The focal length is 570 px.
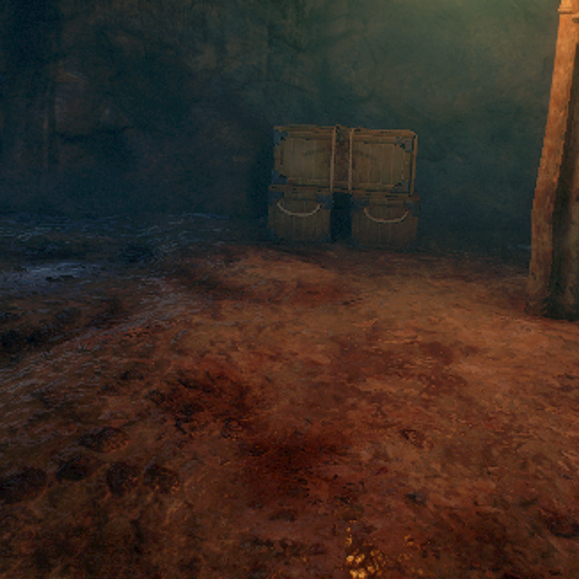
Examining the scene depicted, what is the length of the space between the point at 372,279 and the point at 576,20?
11.2 feet

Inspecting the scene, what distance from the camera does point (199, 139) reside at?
11.4m

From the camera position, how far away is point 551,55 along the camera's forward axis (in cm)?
938

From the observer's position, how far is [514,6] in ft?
30.4

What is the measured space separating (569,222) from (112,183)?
861 centimetres

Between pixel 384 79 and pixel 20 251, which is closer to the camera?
pixel 20 251

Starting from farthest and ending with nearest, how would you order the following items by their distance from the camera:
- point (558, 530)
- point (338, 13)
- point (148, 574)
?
point (338, 13) > point (558, 530) > point (148, 574)

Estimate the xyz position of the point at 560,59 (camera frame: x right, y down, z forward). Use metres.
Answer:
(2.49, -2.11, 4.77)

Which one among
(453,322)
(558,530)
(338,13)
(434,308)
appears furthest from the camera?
(338,13)

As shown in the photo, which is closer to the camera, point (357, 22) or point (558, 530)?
point (558, 530)

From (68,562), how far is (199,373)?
1.56 m

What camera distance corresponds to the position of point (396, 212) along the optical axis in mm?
8082

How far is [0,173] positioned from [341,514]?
31.1 ft

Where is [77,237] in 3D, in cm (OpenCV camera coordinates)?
(-284, -77, 803)

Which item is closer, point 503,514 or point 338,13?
point 503,514

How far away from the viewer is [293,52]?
11.2 meters

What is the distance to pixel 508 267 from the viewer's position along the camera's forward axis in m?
7.46

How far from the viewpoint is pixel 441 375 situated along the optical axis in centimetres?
409

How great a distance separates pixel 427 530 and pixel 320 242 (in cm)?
617

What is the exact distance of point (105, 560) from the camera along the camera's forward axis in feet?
7.76

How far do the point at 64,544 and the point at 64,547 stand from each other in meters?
0.02

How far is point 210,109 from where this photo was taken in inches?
457

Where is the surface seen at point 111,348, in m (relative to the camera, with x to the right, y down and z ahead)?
(-1.18, 0.37, 4.07)
